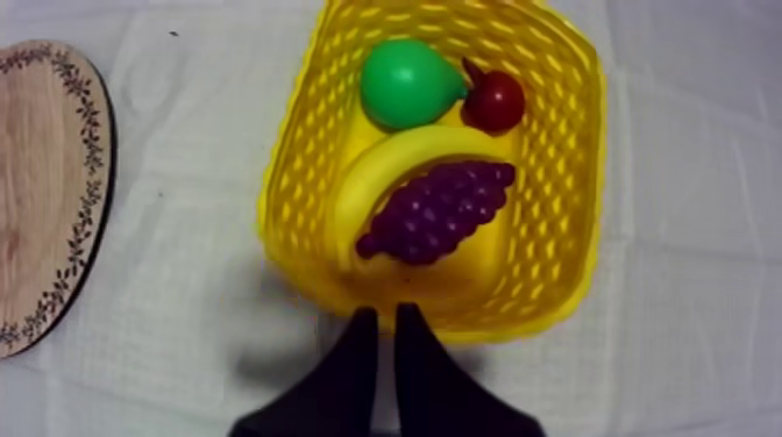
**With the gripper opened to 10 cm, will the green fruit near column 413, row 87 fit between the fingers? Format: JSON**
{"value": true}

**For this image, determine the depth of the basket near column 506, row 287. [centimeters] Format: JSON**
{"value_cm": 29.6}

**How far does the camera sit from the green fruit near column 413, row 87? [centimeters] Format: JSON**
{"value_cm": 29.2}

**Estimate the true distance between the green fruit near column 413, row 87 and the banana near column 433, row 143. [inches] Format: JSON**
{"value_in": 1.6}

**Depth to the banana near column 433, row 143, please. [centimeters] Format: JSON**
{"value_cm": 30.4}

